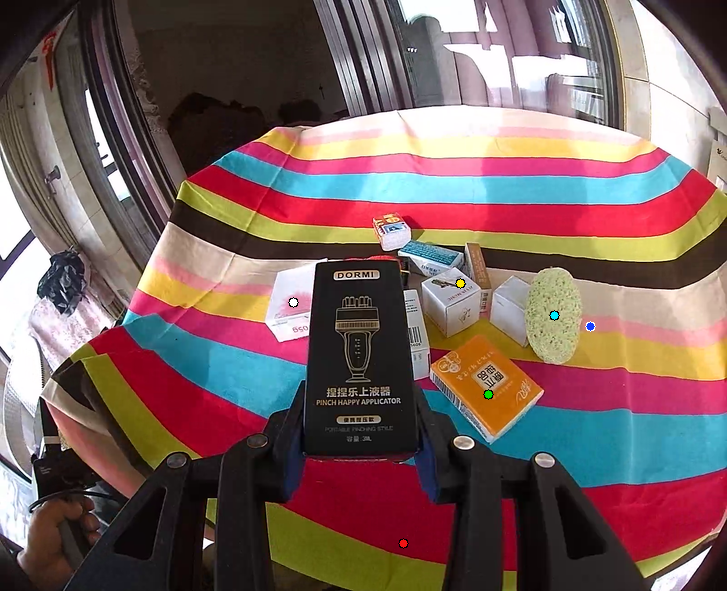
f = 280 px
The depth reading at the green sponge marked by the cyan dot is 17.0cm.
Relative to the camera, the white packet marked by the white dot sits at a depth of 26.6cm.
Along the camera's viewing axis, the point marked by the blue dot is 19.5cm out.
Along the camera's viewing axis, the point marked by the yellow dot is 22.0cm out.
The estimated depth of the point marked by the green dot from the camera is 16.1cm.
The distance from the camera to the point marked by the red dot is 12.8cm.
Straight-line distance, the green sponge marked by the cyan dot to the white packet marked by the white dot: 22.6cm.
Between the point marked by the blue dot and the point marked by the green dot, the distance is 14.2cm.
